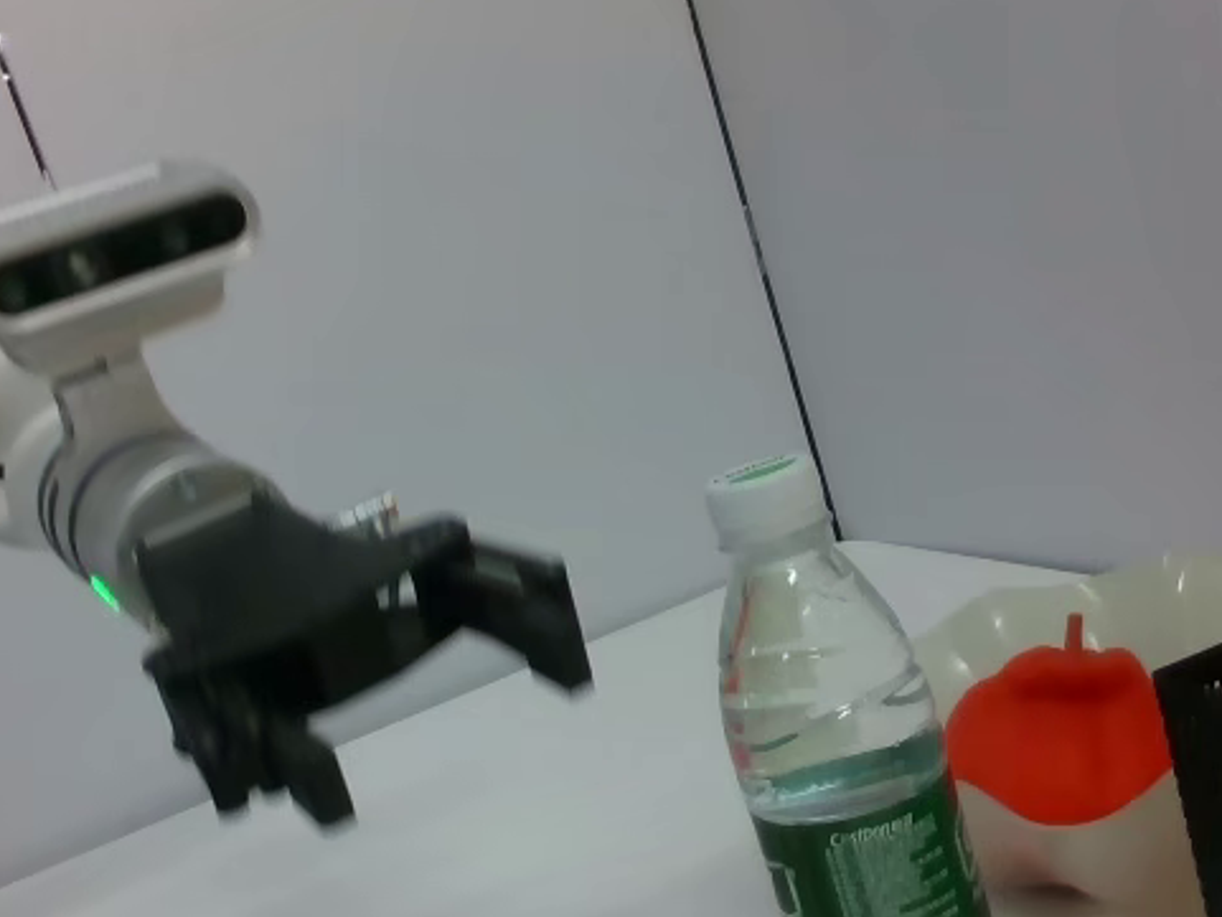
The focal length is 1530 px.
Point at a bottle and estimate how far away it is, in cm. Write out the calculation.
Location: (834, 735)
Opposite edges: (744, 793), (942, 735)
Size in the image = sqrt((942 - 744)^2 + (793 - 735)^2) = 206 px
Physical size: about 5.8 cm
Distance from the camera = focal length * physical size / size in the image = 1530 * 5.8 / 206 = 43.1 cm
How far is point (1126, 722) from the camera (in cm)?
50.2
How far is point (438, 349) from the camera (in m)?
0.938
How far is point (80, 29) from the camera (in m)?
0.852
